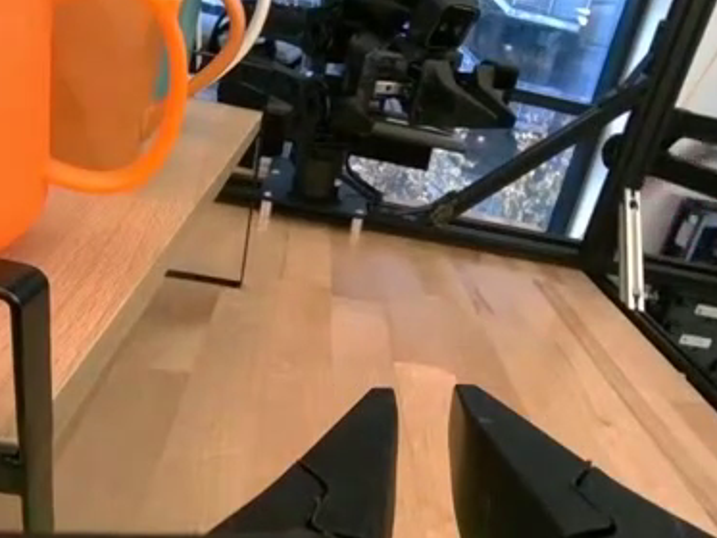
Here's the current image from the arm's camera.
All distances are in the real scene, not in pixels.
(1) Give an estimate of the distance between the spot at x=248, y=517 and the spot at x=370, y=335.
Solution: About 45.4 centimeters
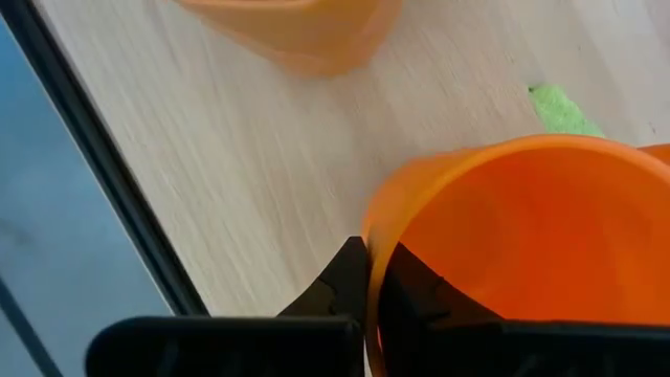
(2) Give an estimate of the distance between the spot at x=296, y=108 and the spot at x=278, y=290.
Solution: About 9.6 centimeters
